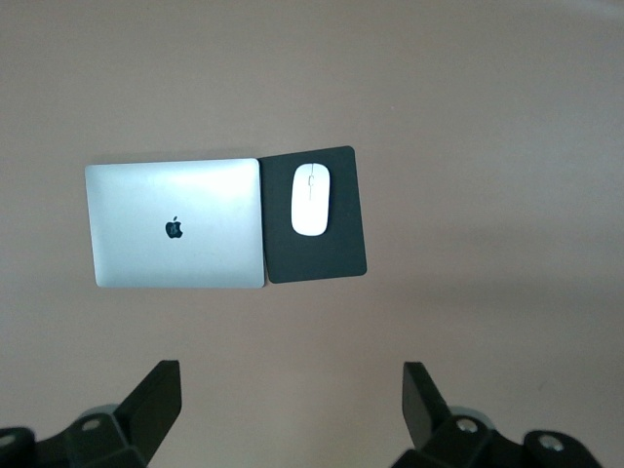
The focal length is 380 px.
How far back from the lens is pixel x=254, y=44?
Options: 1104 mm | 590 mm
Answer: 590 mm
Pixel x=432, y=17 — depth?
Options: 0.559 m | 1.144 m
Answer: 0.559 m
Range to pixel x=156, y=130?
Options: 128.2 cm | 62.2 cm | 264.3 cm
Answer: 62.2 cm
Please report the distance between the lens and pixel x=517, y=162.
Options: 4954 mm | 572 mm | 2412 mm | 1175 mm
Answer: 572 mm
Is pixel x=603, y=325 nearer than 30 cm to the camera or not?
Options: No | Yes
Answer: No
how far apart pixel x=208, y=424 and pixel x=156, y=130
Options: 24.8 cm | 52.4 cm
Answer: 52.4 cm
